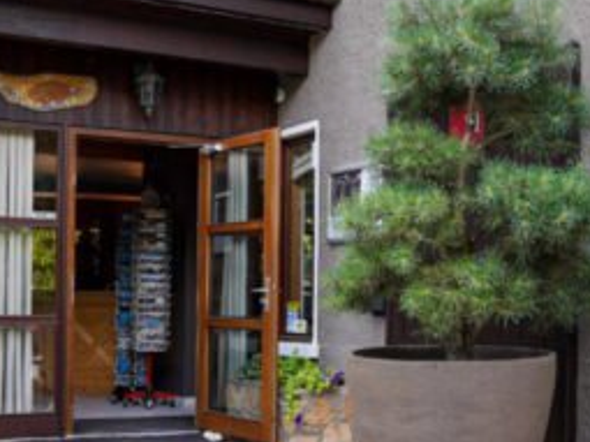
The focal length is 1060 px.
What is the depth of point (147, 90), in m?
6.855
